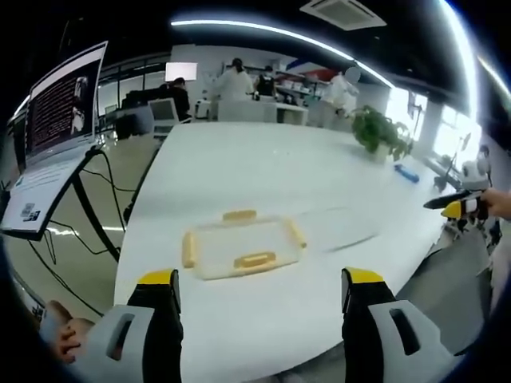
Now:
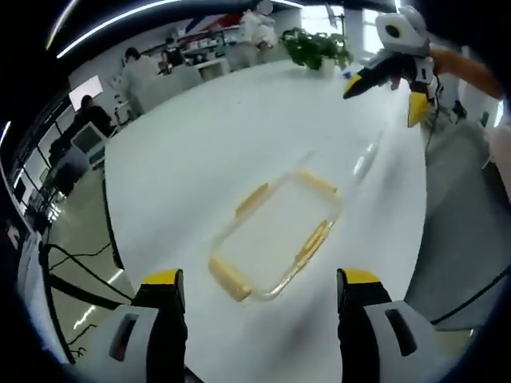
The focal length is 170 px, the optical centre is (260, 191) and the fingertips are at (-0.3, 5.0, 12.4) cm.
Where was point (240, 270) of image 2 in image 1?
[199, 251]
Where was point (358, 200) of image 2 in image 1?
[319, 262]
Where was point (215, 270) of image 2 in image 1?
[185, 239]
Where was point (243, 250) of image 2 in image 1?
[211, 241]
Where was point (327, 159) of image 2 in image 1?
[319, 223]
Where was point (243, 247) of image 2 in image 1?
[213, 240]
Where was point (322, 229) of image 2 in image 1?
[267, 258]
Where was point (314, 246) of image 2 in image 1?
[255, 267]
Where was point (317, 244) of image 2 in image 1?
[259, 268]
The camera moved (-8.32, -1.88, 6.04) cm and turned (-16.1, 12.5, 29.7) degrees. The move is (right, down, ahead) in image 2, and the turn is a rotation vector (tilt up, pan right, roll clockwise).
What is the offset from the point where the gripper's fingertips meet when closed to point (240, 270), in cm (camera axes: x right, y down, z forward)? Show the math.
In image 1: (199, 251)
Lens distortion: small
Corrected for the turn = (199, 251) rotated by (16.1, -12.5, -29.7) degrees = (189, 237)
Parallax in x = 189 − 240 = -51 px
Pixels from centre = 189 − 260 = -71 px
Depth = (focal length × move right − pixels from centre × move ahead) / parallax = (170 × (-8.32) − (-71) × 6.04) / (-51) = (-1414.4 − (-428.84)) / (-51) = -985.56 / (-51) = 19.3 cm
Right of the camera ≈ -2.5 cm
Down from the camera ≈ 9.8 cm
Offset = (right, down, depth) − fingertips = (-2.5, 9.8, 19.3) − (-0.3, 5.0, 12.4) = (-2.2, 4.8, 6.9) cm
Between the fingers? no
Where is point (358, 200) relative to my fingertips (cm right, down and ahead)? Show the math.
In image 1: (319, 262)
Lens distortion: large, but it mostly cancels out here
Corrected for the turn = (319, 262) rotated by (16.1, -12.5, -29.7) degrees = (292, 185)
Parallax in x = 292 − 358 = -66 px
Pixels from centre = 292 − 260 = 32 px
Depth = (focal length × move right − pixels from centre × move ahead) / parallax = (170 × (-8.32) − 32 × 6.04) / (-66) = (-1414.4 − 193.28) / (-66) = -1607.68 / (-66) = 24.4 cm
Right of the camera ≈ 15.8 cm
Down from the camera ≈ 1.5 cm
Offset = (right, down, depth) − fingertips = (15.8, 1.5, 24.4) − (-0.3, 5.0, 12.4) = (16.1, -3.5, 12.0) cm
Between the fingers? no
